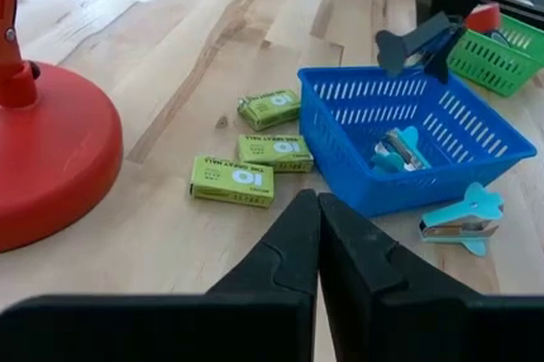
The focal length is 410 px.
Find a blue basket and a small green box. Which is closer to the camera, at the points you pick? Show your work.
Blue basket: at (358, 103), depth ~ 36.9 cm
Small green box: at (227, 180), depth ~ 29.9 cm
Depths: 29.9 < 36.9
Closer to the camera: small green box
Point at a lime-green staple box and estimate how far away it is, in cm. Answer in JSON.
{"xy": [268, 109], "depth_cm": 36.4}
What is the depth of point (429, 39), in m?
0.289
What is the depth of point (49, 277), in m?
0.239
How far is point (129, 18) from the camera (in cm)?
44.5
